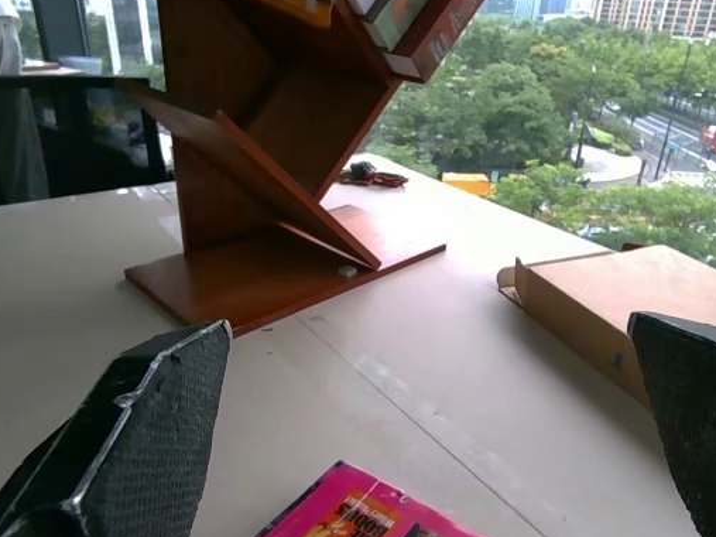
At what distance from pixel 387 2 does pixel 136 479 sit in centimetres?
36.3

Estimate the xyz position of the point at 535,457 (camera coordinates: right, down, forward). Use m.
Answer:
(0.110, 0.116, 0.337)

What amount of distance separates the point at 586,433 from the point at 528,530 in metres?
0.10

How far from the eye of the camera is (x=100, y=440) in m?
0.06

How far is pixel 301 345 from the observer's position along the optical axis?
438mm

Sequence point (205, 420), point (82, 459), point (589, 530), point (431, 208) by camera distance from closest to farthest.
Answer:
1. point (82, 459)
2. point (205, 420)
3. point (589, 530)
4. point (431, 208)

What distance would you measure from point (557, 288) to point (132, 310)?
0.36 m

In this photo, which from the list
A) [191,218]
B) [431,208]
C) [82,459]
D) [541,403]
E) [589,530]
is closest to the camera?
[82,459]

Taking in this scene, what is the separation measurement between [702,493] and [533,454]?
0.28 m

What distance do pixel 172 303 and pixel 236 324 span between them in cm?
6.7

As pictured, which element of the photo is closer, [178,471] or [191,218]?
[178,471]

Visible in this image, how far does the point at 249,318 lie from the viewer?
459 millimetres

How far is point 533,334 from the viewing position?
469 millimetres

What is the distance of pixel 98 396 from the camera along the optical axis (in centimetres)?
7.0

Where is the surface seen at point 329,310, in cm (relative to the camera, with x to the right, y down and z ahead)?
(-2.4, 3.7, 49.1)

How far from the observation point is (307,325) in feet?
1.52

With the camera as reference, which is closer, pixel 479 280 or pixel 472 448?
pixel 472 448

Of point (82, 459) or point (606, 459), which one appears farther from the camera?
point (606, 459)

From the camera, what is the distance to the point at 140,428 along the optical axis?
68mm

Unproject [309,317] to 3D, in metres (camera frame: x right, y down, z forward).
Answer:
(-0.040, 0.041, 0.477)

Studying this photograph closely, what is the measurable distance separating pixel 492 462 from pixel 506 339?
15.0 cm

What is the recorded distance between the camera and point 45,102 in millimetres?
1096

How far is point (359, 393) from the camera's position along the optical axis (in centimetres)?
38.7
